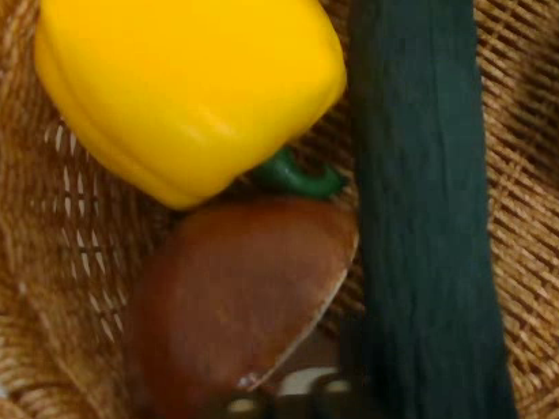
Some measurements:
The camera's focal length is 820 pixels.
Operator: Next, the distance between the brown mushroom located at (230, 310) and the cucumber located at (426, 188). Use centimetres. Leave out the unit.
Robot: 6
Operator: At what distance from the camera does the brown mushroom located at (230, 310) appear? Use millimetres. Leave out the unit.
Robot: 206
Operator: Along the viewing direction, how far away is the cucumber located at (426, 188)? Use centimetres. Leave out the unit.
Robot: 22
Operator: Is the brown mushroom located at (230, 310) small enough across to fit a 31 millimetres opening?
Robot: no
